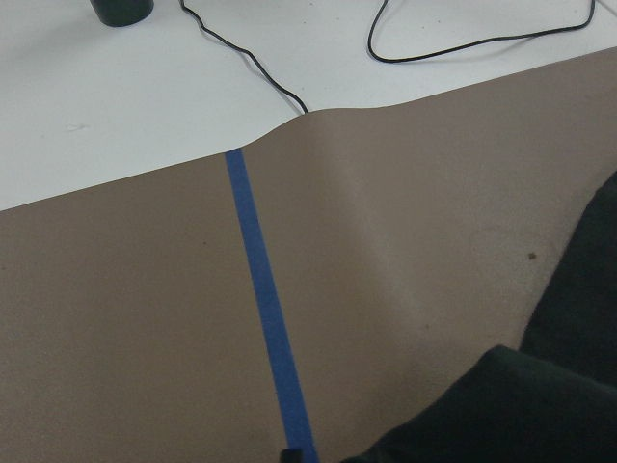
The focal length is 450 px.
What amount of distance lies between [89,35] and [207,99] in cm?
21.8

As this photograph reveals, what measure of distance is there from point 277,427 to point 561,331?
0.121m

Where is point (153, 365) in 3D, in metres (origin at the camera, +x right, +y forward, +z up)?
(-0.067, 0.195, -0.057)

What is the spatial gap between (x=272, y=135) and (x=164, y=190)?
0.225 ft

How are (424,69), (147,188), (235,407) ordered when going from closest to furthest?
(235,407) < (147,188) < (424,69)

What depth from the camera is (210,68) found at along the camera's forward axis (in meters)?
0.483

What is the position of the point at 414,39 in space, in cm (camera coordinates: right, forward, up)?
(11.1, 47.6, 20.7)

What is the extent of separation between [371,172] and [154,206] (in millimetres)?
119

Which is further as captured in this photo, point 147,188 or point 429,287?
point 147,188

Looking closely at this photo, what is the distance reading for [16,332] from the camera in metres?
0.211

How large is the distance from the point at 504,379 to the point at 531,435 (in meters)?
0.019

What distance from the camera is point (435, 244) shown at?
0.696 feet

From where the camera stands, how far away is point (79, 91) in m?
0.484

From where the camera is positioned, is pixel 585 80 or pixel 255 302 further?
pixel 585 80

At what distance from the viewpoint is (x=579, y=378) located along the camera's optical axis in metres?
0.149

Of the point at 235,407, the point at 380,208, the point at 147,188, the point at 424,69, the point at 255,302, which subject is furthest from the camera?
the point at 424,69

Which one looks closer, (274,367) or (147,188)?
(274,367)

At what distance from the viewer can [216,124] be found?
0.431 meters

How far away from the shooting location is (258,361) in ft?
0.625

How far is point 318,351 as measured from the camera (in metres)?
0.190

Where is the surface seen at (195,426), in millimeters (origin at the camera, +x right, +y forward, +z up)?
(-45, 178, -77)

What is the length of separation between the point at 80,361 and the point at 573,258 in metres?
0.223

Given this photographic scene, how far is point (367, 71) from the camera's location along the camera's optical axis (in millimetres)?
453
